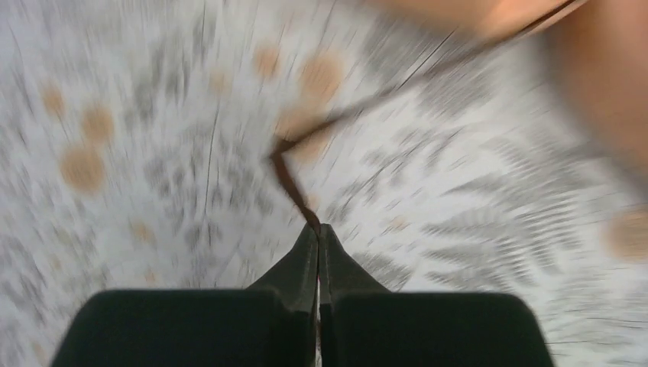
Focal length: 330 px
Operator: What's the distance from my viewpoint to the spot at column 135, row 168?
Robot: It's 0.253 m away.
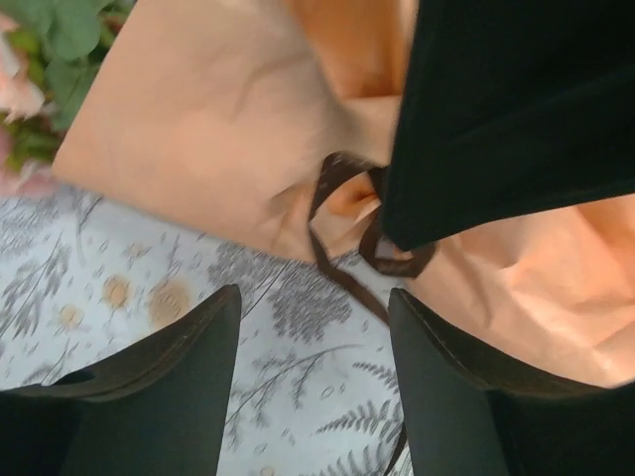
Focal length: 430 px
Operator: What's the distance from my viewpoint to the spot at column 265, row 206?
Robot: It's 0.179 m away.
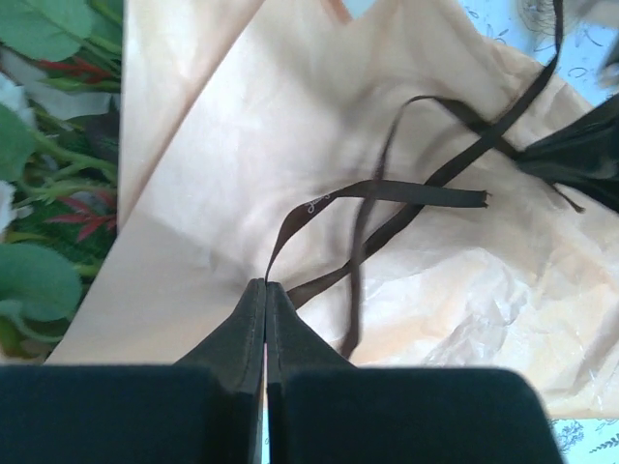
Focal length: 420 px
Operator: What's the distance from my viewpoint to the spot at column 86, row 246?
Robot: It's 0.135 m away.
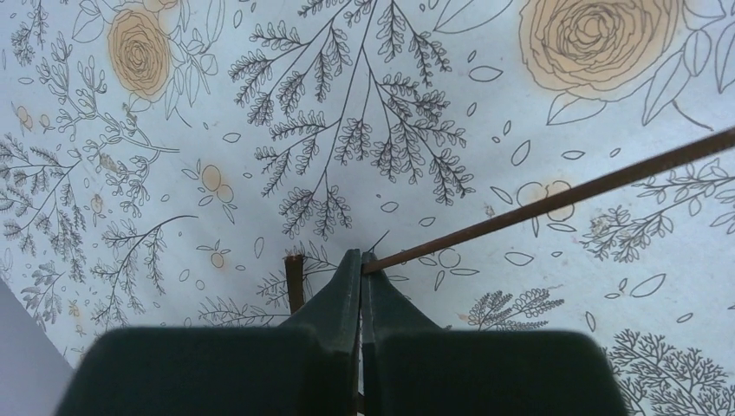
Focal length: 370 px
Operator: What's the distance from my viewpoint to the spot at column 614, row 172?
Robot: It's 0.110 m away.
